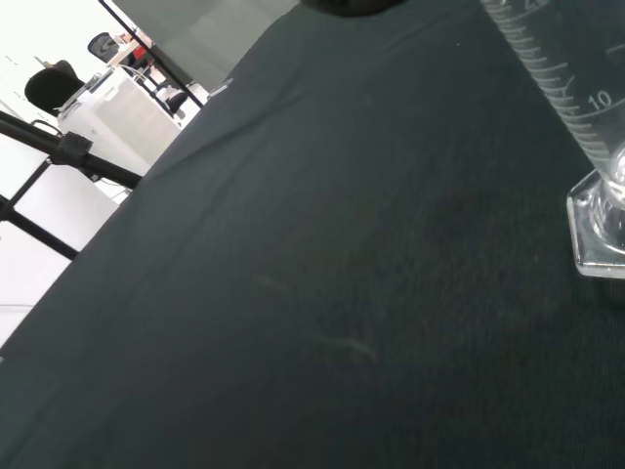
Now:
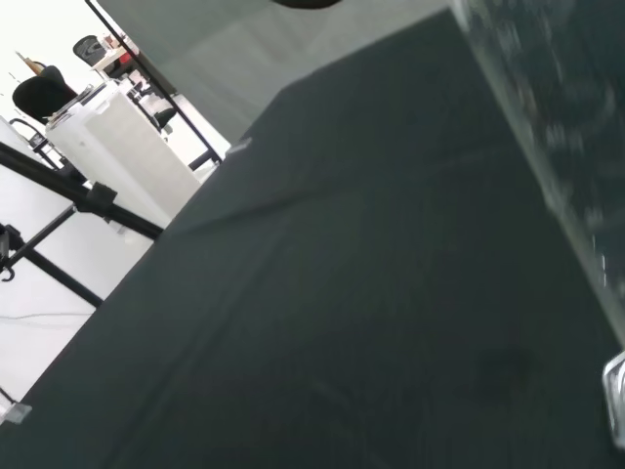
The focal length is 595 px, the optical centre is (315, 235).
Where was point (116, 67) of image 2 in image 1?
[131, 63]
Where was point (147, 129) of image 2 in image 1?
[158, 113]
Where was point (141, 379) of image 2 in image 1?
[101, 312]
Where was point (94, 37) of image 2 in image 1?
[107, 34]
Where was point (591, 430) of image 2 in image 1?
[550, 258]
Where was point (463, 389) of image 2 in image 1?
[410, 249]
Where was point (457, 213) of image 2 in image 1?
[421, 86]
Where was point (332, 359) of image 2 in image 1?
[281, 252]
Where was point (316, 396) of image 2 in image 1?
[261, 290]
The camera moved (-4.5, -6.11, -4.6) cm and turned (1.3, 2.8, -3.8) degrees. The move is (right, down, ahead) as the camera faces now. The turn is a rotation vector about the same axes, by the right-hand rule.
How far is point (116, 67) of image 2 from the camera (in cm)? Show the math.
Same point in image 1: (131, 63)
Lens distortion: small
Without the rotation = (131, 63) rotated by (-1.3, -2.8, 3.8) degrees = (112, 62)
Shift in y = 62 - 67 = -5 px, too small to triangulate
Depth ~ 769.7 cm
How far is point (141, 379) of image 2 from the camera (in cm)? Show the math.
Same point in image 1: (101, 312)
Lens distortion: small
Without the rotation = (101, 312) rotated by (-1.3, -2.8, 3.8) degrees = (62, 312)
Shift in x = 62 - 141 = -79 px
Pixels from centre = 62 - 315 = -253 px
Depth = (focal length * move right - pixels from centre * move ahead) / shift = (595 * (-4.5) - (-253) * (-4.6)) / (-79) = (-2677.5 - 1163.8) / (-79) = -3841.3 / (-79) = 48.6 cm
